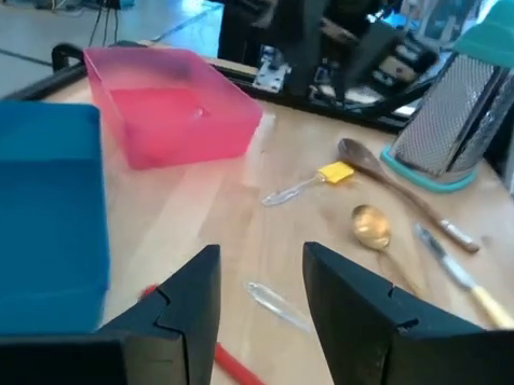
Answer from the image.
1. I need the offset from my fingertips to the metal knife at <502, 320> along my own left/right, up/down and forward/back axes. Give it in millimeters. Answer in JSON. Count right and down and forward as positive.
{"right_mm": 244, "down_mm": 163, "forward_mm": 165}
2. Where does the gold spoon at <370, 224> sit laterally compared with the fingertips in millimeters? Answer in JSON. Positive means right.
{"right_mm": 144}
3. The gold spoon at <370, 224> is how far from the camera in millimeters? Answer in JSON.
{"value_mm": 375}
